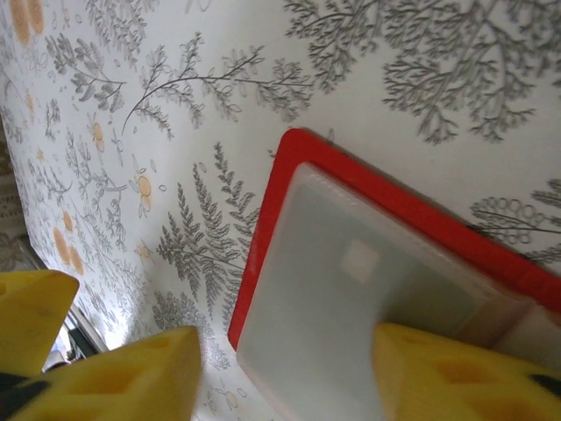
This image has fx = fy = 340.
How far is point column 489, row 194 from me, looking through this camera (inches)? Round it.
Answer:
3
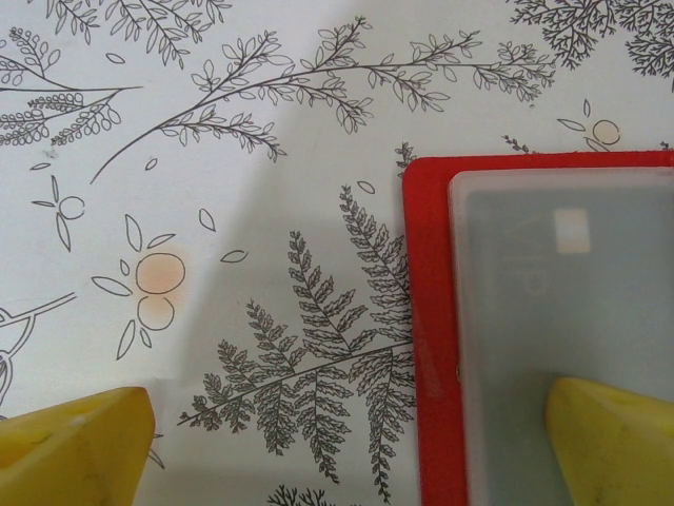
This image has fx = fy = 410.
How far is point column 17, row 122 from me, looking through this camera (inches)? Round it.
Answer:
4
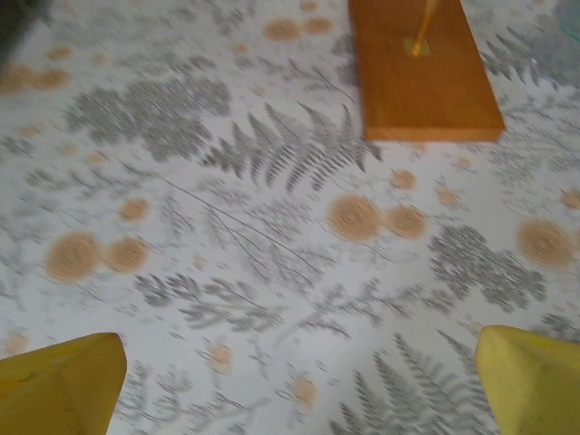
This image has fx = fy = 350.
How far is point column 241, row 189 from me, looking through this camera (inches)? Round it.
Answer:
11
